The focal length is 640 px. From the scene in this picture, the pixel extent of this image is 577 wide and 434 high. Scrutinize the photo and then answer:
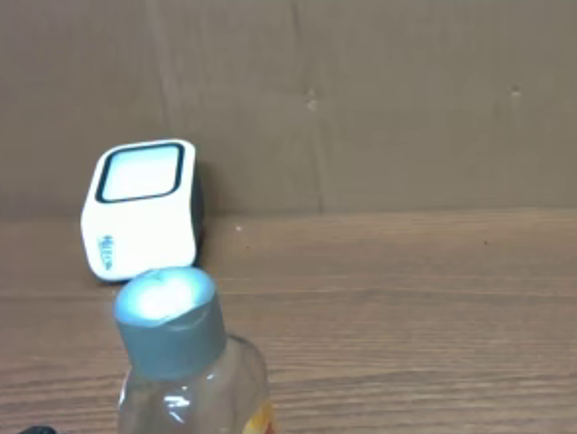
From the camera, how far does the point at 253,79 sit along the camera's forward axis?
0.63m

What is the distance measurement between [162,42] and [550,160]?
0.39m

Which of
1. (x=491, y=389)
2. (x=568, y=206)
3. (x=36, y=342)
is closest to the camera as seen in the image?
(x=491, y=389)

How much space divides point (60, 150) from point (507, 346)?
0.52 meters

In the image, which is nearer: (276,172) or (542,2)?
(542,2)

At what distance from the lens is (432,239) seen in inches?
22.43

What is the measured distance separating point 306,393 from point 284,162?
0.30 metres

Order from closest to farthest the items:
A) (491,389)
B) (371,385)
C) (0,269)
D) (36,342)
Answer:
(491,389) → (371,385) → (36,342) → (0,269)

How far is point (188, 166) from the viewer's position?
605mm

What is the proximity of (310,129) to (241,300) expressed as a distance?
19.6 cm

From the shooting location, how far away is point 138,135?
694mm

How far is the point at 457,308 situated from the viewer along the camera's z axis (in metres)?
0.46

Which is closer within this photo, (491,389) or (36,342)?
(491,389)

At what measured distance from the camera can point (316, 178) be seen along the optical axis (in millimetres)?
656

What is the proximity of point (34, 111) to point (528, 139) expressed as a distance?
50.4 cm

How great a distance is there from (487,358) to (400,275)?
132 mm

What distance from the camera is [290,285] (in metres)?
0.54

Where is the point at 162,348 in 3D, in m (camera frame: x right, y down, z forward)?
(-0.037, 0.040, 0.203)

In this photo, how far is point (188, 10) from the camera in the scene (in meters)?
0.62

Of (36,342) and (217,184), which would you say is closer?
(36,342)

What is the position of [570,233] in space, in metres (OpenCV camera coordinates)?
(0.252, 0.015, 0.539)

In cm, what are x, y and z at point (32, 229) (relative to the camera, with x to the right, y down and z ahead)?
(-26.7, 1.4, 74.0)

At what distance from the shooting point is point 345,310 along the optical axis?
484 millimetres
